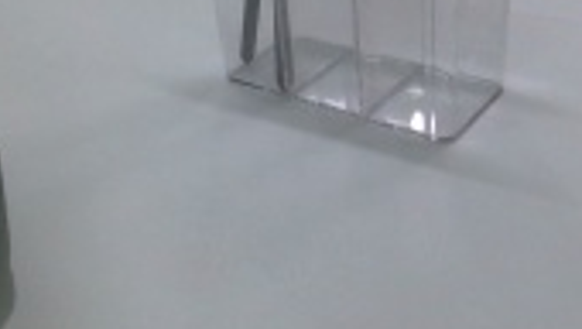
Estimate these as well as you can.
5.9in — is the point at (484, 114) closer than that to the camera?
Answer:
No
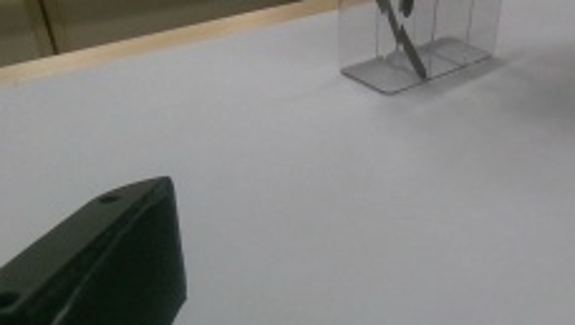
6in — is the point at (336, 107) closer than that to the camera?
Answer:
No
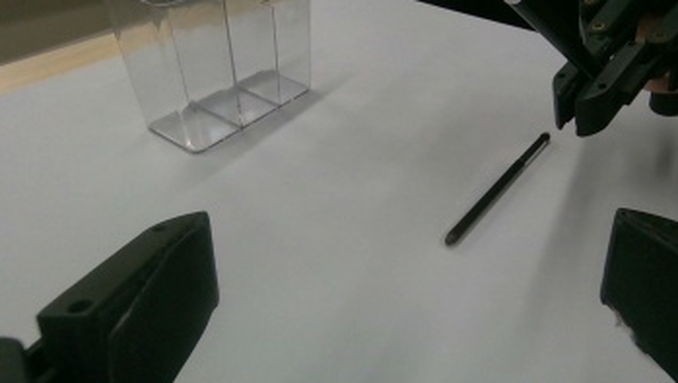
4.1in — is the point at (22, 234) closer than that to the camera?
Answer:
No
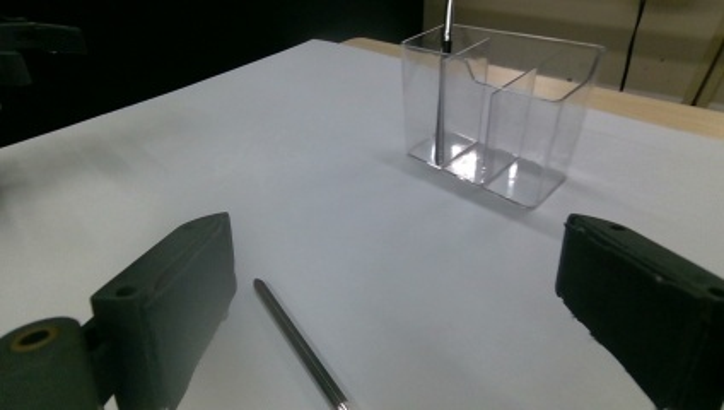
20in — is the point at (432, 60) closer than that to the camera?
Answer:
Yes
